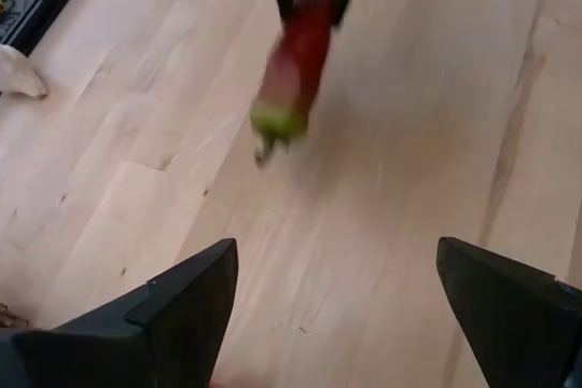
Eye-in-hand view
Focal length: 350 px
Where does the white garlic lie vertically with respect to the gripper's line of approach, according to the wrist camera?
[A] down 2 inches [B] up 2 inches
[B] up 2 inches
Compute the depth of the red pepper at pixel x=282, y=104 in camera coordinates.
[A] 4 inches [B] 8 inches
[B] 8 inches
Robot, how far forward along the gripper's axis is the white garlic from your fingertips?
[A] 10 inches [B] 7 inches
[A] 10 inches
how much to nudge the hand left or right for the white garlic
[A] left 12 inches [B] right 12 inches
[A] left 12 inches
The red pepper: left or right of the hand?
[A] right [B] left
[B] left
